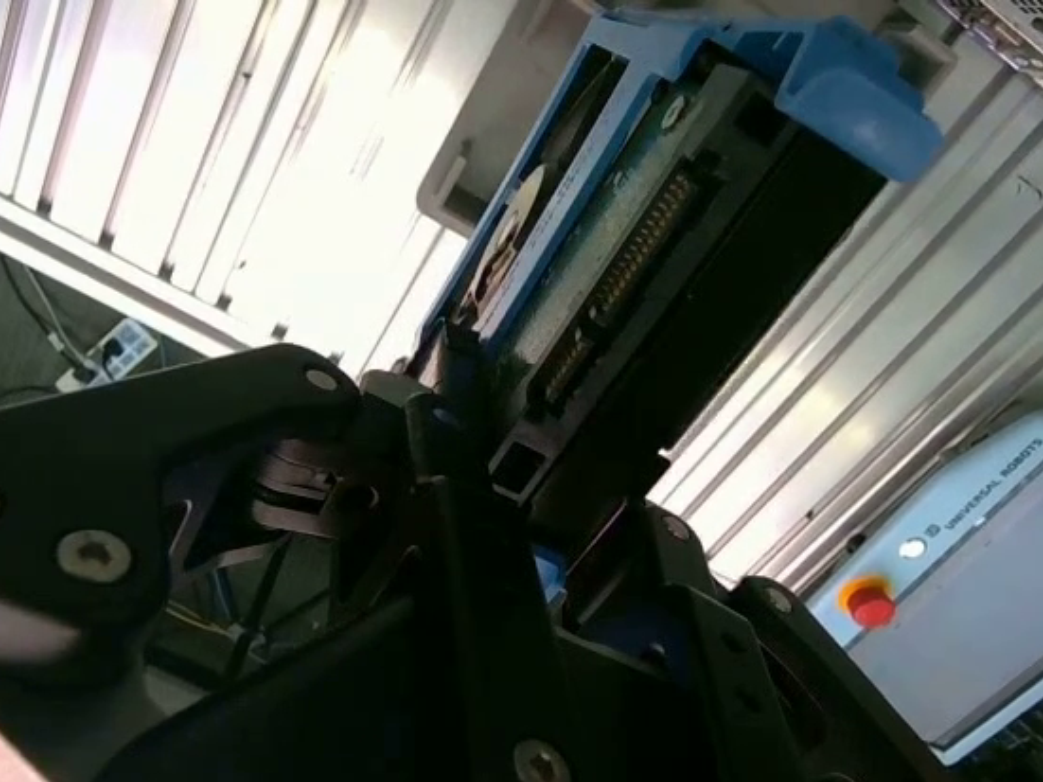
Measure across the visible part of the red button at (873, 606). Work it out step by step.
Physical size ≈ 3.2 cm
Edge pixels: (847, 606), (894, 606)
Apparent size = 894 - 847 = 47 px
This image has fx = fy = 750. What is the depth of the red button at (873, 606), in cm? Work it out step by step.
Depth = focal length × physical size / apparent size = 750 × 3.2 / 47 = 51.1 cm
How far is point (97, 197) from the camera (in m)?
0.459
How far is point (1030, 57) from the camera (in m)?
0.372
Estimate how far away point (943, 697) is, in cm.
60.6
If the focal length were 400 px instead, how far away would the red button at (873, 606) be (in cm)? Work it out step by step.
Depth = focal length × physical size / apparent size = 400 × 3.2 / 47 = 27.2 cm
